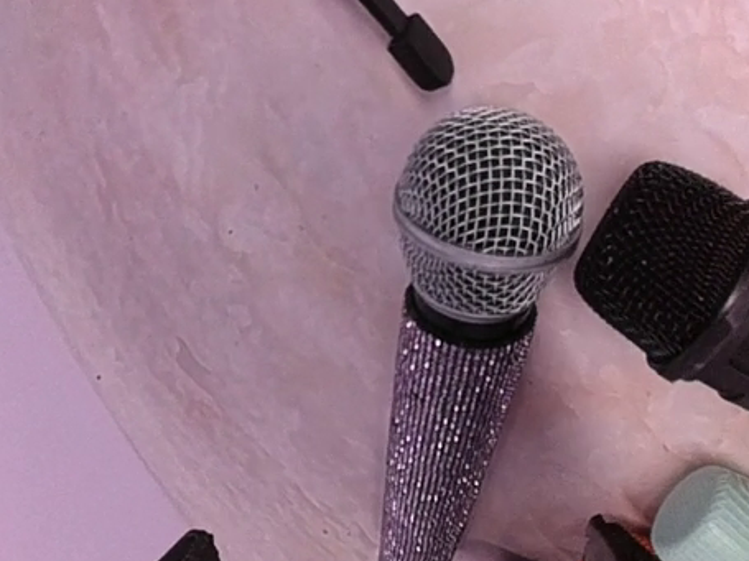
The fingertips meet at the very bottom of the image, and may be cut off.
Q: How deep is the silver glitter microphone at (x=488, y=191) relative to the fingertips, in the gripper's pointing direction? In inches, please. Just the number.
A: 2.6
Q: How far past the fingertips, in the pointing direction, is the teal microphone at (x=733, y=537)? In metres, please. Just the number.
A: 0.033
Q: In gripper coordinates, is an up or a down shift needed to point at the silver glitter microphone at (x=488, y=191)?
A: up
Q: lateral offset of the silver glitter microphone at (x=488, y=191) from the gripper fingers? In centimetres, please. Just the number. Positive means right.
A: 2.0
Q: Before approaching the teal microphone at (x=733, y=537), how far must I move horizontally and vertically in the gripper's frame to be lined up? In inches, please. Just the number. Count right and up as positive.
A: 4.1, -2.0
